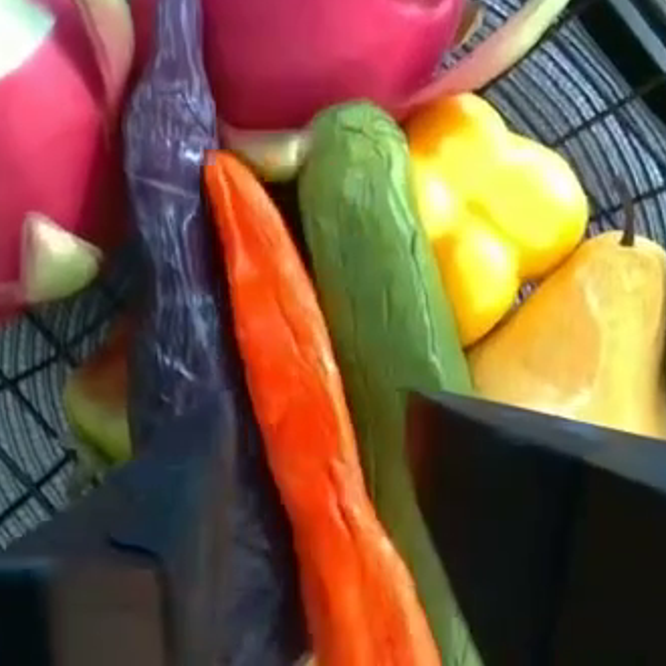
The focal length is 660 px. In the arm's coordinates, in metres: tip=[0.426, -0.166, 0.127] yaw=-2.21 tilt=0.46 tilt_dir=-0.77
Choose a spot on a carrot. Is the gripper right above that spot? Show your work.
Carrot: pixel (289, 404)
Spot straight below the gripper: (301, 406)
Gap right in the image ≈ -0.003 m
Gap up in the image ≈ 0.000 m
Image right, in the arm's axes = (cos(yaw), sin(yaw)) = (cos(-2.21), sin(-2.21)) = (-0.597, -0.803)
Image up, in the arm's axes = (-sin(yaw), cos(yaw)) = (0.803, -0.597)
Move = gap right × image right + gap up × image up = -0.003 × (-0.597, -0.803) + 0.000 × (0.803, -0.597) = (0.002, 0.002) m
New position = tip + move = (0.426, -0.166) + (0.002, 0.002) = (0.428, -0.164) m
Length of the move = √(0.002² + 0.002²) = 0.003 m
Lined up (within 0.02 m)? 0.003 < 0.02, so yes
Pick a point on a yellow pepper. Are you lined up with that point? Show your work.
Yellow pepper: pixel (489, 223)
Spot straight below the gripper: (301, 406)
Gap right in the image ≈ 0.053 m
Gap up in the image ≈ 0.047 m
Image right, in the arm's axes = (cos(yaw), sin(yaw)) = (cos(-2.21), sin(-2.21)) = (-0.597, -0.803)
Image up, in the arm's axes = (-sin(yaw), cos(yaw)) = (0.803, -0.597)
Move = gap right × image right + gap up × image up = 0.053 × (-0.597, -0.803) + 0.047 × (0.803, -0.597) = (0.006, -0.071) m
New position = tip + move = (0.426, -0.166) + (0.006, -0.071) = (0.432, -0.237) m
Length of the move = √(0.006² + (-0.071)²) = 0.071 m
Lined up (within 0.02 m)? 0.071 ≥ 0.02, so no
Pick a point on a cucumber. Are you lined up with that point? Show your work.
Cucumber: pixel (380, 303)
Spot straight below the gripper: (301, 406)
Gap right in the image ≈ 0.017 m
Gap up in the image ≈ 0.023 m
Image right, in the arm's axes = (cos(yaw), sin(yaw)) = (cos(-2.21), sin(-2.21)) = (-0.597, -0.803)
Image up, in the arm's axes = (-sin(yaw), cos(yaw)) = (0.803, -0.597)
Move = gap right × image right + gap up × image up = 0.017 × (-0.597, -0.803) + 0.023 × (0.803, -0.597) = (0.008, -0.027) m
New position = tip + move = (0.426, -0.166) + (0.008, -0.027) = (0.434, -0.193) m
Length of the move = √(0.008² + (-0.027)²) = 0.028 m
Lined up (within 0.02 m)? 0.028 ≥ 0.02, so no
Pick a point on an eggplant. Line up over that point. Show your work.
Eggplant: pixel (178, 323)
Spot straight below the gripper: (301, 406)
Gap right in the image ≈ -0.027 m
Gap up in the image ≈ 0.018 m
Image right, in the arm's axes = (cos(yaw), sin(yaw)) = (cos(-2.21), sin(-2.21)) = (-0.597, -0.803)
Image up, in the arm's axes = (-sin(yaw), cos(yaw)) = (0.803, -0.597)
Move = gap right × image right + gap up × image up = -0.027 × (-0.597, -0.803) + 0.018 × (0.803, -0.597) = (0.031, 0.011) m
New position = tip + move = (0.426, -0.166) + (0.031, 0.011) = (0.457, -0.155) m
Length of the move = √(0.031² + 0.011²) = 0.033 m
Already lined up (within 0.02 m)? 0.033 ≥ 0.02, so no
